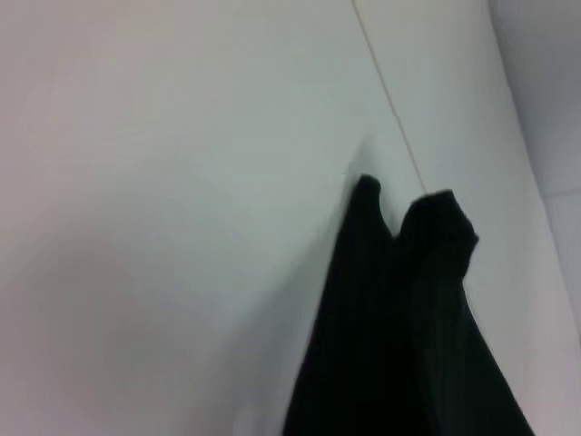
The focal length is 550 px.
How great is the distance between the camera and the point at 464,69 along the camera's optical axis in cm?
60.8

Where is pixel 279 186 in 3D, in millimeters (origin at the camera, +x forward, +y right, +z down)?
(227, -2, -14)

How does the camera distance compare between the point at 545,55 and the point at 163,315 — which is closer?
the point at 163,315

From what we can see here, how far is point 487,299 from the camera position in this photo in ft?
1.70

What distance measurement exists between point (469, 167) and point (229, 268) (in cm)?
42.4

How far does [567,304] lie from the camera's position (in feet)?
3.63

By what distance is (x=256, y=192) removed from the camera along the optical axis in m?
0.21

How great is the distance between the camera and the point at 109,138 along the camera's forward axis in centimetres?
15.2

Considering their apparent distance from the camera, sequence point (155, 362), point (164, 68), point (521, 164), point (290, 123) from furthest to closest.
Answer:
1. point (521, 164)
2. point (290, 123)
3. point (164, 68)
4. point (155, 362)

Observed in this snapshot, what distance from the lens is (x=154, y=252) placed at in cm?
15.9

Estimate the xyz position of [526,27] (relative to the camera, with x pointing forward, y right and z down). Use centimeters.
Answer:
(86.7, 37.7, -30.1)

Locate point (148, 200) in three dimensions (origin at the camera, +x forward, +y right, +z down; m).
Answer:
(0.161, -0.039, -0.006)

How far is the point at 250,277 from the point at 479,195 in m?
0.43

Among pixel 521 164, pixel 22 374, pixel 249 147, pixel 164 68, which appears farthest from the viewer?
pixel 521 164

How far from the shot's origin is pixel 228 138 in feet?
0.66

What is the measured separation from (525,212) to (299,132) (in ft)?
2.21

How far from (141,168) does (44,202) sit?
3.4 cm

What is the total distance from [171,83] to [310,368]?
123mm

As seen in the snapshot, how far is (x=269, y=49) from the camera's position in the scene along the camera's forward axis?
24.0 centimetres

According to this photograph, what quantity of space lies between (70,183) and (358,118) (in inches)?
8.27

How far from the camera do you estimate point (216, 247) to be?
184mm

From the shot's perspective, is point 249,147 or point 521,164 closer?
point 249,147

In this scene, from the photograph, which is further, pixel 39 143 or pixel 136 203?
pixel 136 203
